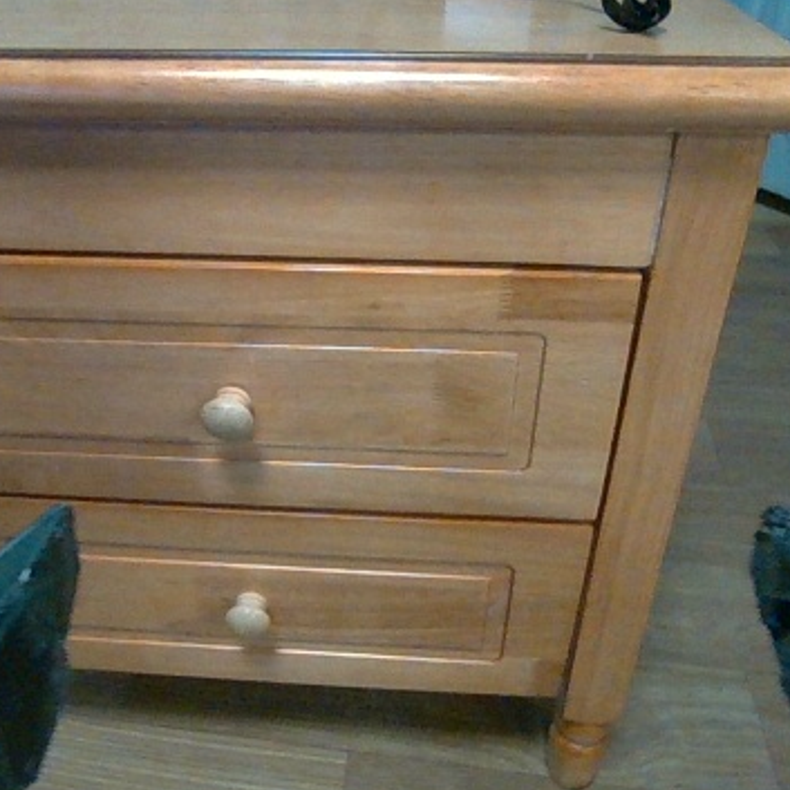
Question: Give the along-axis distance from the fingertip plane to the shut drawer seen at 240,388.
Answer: 11.3 in

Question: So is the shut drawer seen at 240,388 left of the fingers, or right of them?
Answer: left

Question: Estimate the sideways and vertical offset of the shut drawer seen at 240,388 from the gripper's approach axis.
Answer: left: 2.0 in and down: 6.9 in

